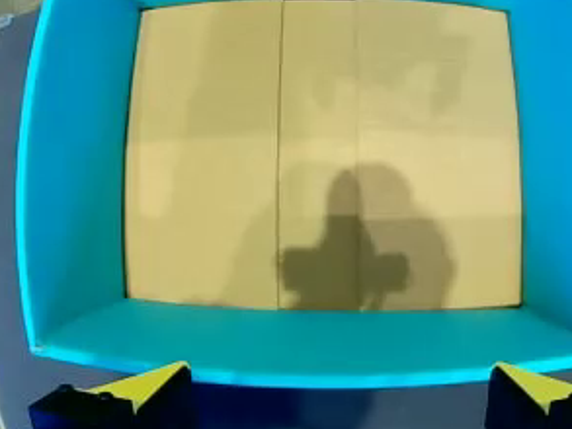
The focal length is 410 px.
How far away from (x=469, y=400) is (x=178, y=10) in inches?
18.05

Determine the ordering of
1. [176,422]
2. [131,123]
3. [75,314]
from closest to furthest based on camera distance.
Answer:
[176,422]
[75,314]
[131,123]

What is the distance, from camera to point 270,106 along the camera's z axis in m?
0.344

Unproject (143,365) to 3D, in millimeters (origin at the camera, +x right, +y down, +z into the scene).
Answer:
(-84, 85, 216)

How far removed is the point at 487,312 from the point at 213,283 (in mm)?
233

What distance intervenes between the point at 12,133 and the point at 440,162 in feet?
1.482

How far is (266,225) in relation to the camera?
345 mm

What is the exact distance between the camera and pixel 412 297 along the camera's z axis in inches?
12.93

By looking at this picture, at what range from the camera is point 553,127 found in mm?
255

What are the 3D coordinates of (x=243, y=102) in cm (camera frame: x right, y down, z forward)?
(-3.9, -9.6, 34.7)

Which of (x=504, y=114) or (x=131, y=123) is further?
(x=131, y=123)

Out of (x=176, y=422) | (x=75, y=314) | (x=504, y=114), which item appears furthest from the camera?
(x=504, y=114)

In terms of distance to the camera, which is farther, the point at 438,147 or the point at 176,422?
the point at 438,147

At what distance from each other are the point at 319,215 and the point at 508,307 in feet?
0.606

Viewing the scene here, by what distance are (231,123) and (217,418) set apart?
0.271 m

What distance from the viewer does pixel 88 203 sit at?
30.9 centimetres

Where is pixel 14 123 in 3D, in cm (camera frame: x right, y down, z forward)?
(-31.5, -10.1, 39.1)

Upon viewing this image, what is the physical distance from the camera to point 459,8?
32.0cm

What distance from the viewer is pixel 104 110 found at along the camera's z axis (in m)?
0.325

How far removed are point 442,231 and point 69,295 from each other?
301 mm

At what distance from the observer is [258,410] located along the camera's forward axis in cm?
35.1

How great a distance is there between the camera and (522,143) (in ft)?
1.028
